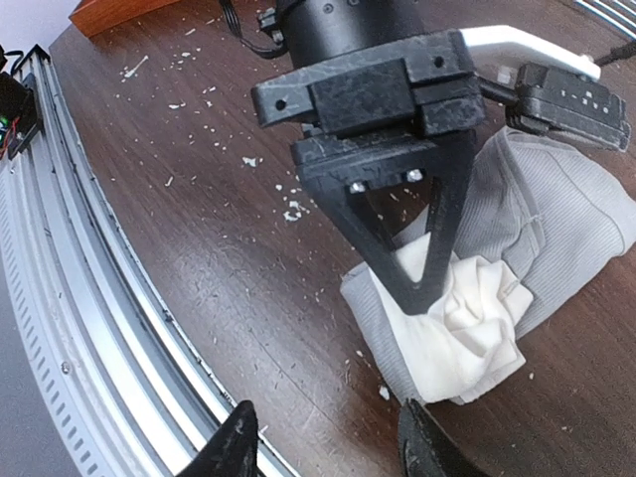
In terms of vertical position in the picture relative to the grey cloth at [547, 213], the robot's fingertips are further down.
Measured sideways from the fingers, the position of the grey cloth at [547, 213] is 12.1 centimetres to the right.
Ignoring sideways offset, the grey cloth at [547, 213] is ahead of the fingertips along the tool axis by 8.6 centimetres.
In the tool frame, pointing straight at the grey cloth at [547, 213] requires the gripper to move up.
